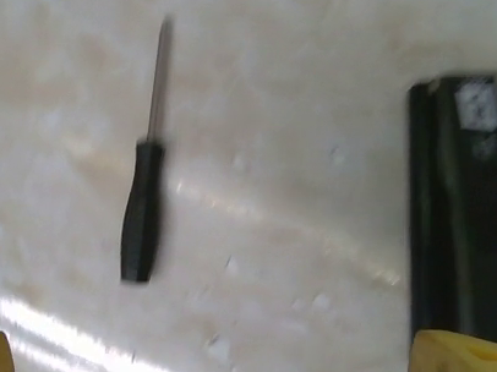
Operator: Suppose a bug flipped the camera feed horizontally. Would the screwdriver at (145, 204) then show up to the right or left of the black stapler at (471, 217)?
Robot: right
Operator: Which direction of camera yaw, right or left, would bring the black stapler at (471, 217) closer to the middle of the image?
Robot: right
